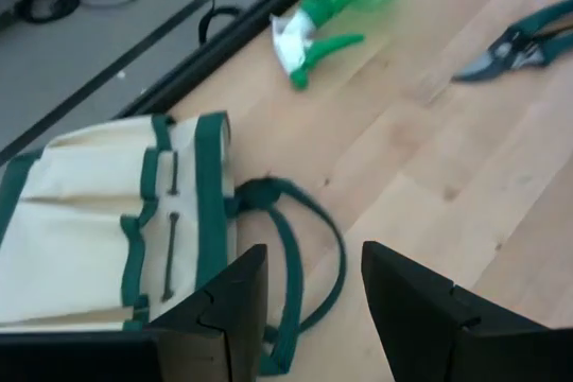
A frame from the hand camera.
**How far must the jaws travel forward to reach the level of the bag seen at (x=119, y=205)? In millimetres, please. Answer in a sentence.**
In the gripper's forward direction, the gap from the tips to the bag seen at (x=119, y=205) measures 106 mm.

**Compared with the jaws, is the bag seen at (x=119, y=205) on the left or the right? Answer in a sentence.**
Measured against the claw, the bag seen at (x=119, y=205) lies left.

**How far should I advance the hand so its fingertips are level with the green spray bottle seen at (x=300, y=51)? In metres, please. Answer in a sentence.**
For the fingertips to be even with the green spray bottle seen at (x=300, y=51), the arm must advance 0.254 m.

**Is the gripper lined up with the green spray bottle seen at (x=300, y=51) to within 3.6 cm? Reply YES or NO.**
NO

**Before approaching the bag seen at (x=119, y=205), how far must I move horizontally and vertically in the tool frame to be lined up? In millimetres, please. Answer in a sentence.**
To line the gripper up with the bag seen at (x=119, y=205) in its own frame, it should move 113 mm to the left and 26 mm down.

